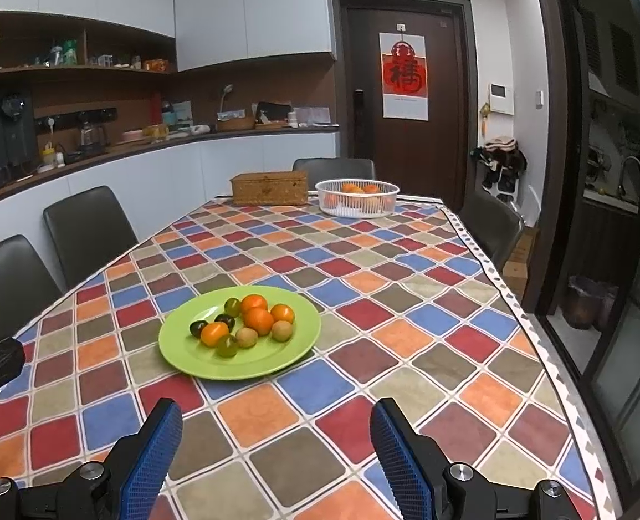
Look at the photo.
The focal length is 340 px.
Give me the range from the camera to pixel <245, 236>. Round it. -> Roughly 33 inches.
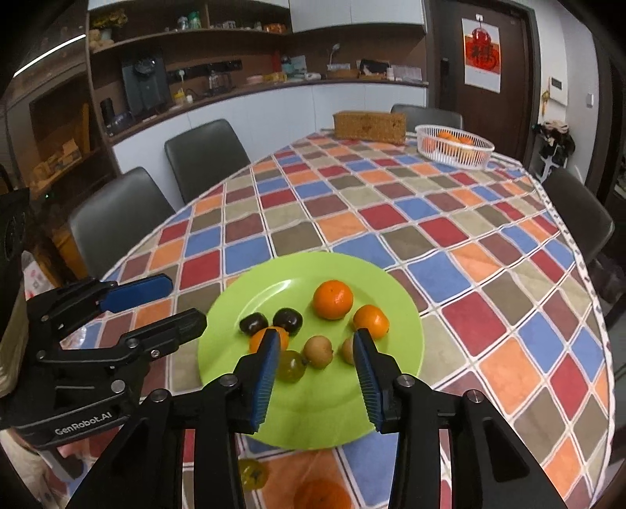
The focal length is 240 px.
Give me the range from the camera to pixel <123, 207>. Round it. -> Roughly 24 inches.
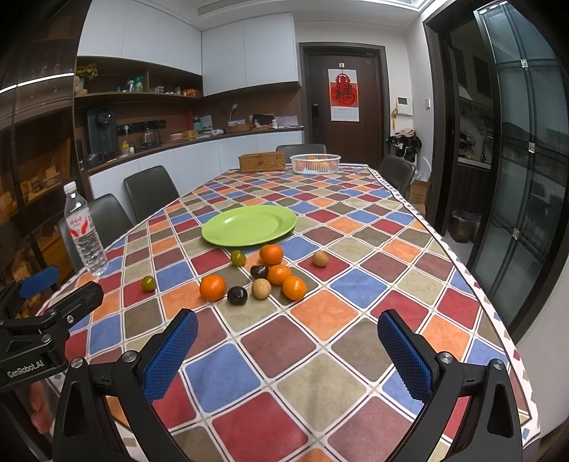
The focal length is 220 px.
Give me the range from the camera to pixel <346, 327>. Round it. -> Roughly 10 inches.
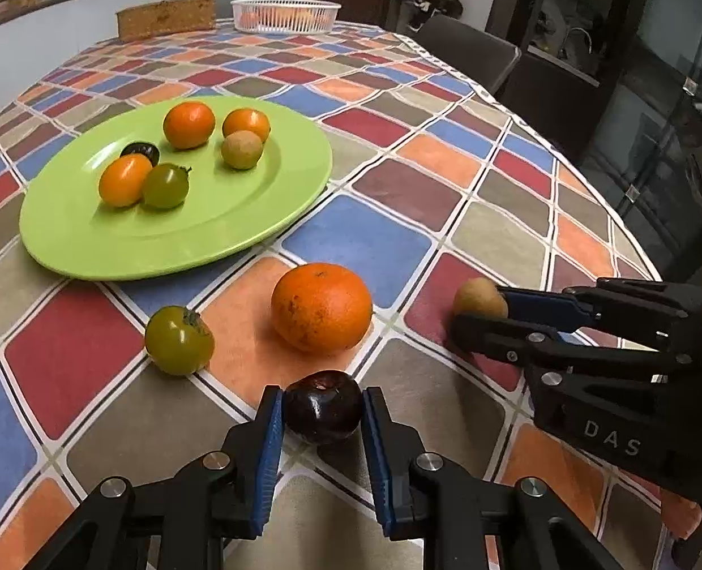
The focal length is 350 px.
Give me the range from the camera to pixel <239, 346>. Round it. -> Roughly 6 inches.
